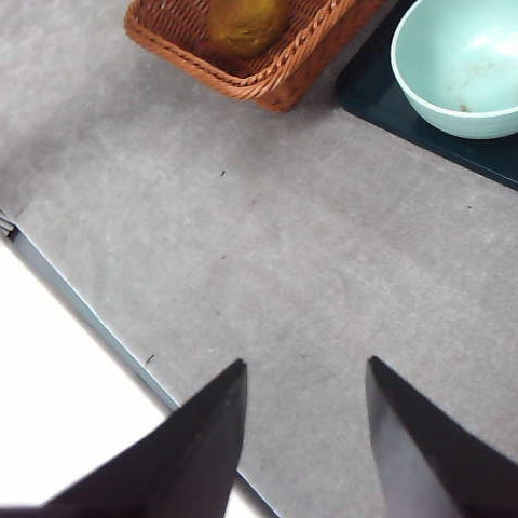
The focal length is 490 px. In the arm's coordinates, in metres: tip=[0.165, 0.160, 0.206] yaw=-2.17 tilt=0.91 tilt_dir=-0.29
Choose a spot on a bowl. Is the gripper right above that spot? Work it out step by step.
Bowl: at (484, 67)
Where the gripper would land: (418, 451)
Gap right in the picture ≈ 0.074 m
Gap up in the picture ≈ 0.257 m
Picture right, in the arm's axes = (cos(yaw), sin(yaw)) = (cos(-2.17), sin(-2.17)) = (-0.564, -0.826)
Picture up, in the arm's axes = (-sin(yaw), cos(yaw)) = (0.826, -0.564)
Move = gap right × picture right + gap up × picture up = 0.074 × (-0.564, -0.826) + 0.257 × (0.826, -0.564) = (0.171, -0.206) m
New position = tip + move = (0.165, 0.160) + (0.171, -0.206) = (0.336, -0.046) m
Distance to move = √(0.171² + (-0.206)²) = 0.268 m
Lined up (within 0.02 m)? 0.268 ≥ 0.02, so no
